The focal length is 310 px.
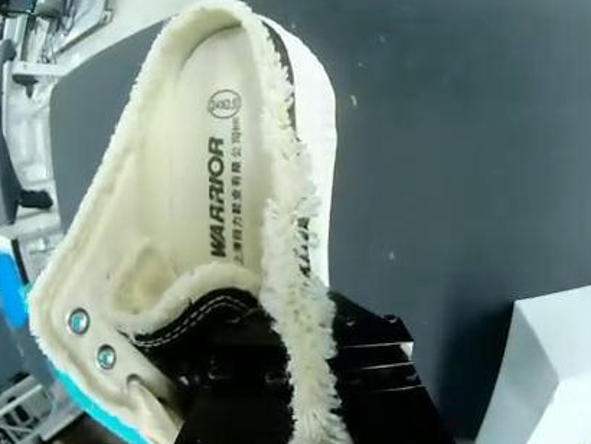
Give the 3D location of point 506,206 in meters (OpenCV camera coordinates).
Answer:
(0.210, -0.009, 0.252)

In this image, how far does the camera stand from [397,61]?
0.820ft

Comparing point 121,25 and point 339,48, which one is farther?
point 121,25

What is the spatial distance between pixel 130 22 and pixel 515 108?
1.698 metres

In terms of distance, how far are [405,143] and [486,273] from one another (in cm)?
16.5

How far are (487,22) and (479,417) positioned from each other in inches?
20.28

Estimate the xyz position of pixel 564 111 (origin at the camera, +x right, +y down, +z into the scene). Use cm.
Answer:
(27.2, -10.1, 20.2)

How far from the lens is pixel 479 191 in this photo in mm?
258

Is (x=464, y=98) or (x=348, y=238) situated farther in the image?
(x=348, y=238)

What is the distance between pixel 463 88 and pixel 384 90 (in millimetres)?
79

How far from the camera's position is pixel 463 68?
230 millimetres

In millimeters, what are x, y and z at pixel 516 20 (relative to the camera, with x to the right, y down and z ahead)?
(222, -193, 193)

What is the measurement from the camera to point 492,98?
0.229 metres

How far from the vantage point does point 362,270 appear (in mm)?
321

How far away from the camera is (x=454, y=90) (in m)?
0.240

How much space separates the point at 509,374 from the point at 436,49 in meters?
0.375

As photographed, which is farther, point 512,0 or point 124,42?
point 124,42

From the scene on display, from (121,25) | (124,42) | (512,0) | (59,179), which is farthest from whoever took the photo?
(121,25)

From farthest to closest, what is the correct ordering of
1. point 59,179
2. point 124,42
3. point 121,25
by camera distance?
point 121,25 > point 59,179 > point 124,42

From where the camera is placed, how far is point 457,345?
30.8 centimetres

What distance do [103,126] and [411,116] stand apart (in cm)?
44.6

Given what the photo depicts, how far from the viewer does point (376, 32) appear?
0.247m

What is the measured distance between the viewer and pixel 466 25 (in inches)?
8.47
